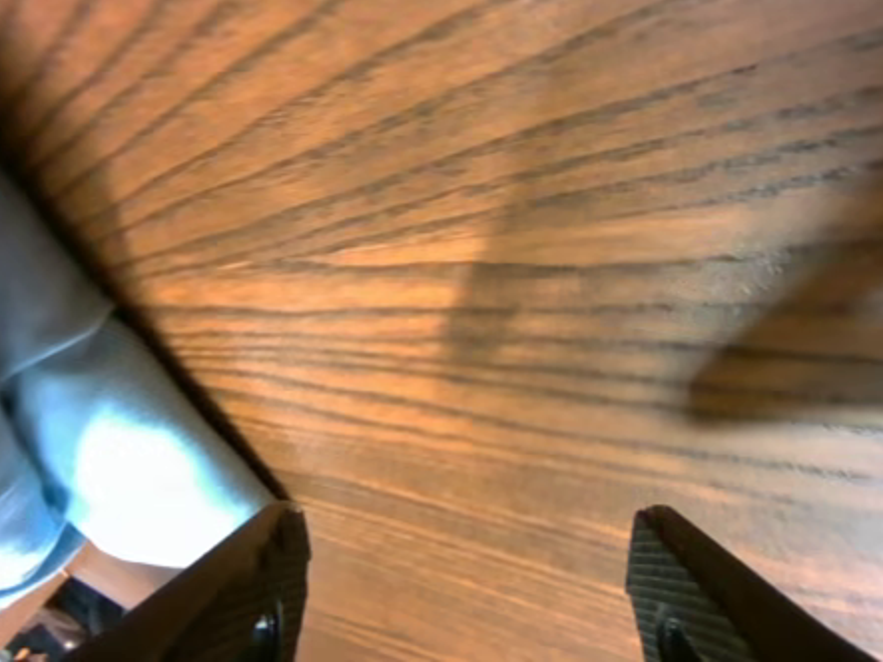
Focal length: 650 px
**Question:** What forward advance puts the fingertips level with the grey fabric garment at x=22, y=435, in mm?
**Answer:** Still 76 mm.

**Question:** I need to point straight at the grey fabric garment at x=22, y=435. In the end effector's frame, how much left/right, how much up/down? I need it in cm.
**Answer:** It's 12.5 cm to the left and 3.8 cm down.

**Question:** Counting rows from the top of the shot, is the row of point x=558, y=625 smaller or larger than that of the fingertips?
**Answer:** The row number is larger for point x=558, y=625.

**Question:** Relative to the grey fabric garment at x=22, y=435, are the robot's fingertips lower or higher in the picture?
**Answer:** The robot's fingertips are lower in the picture.

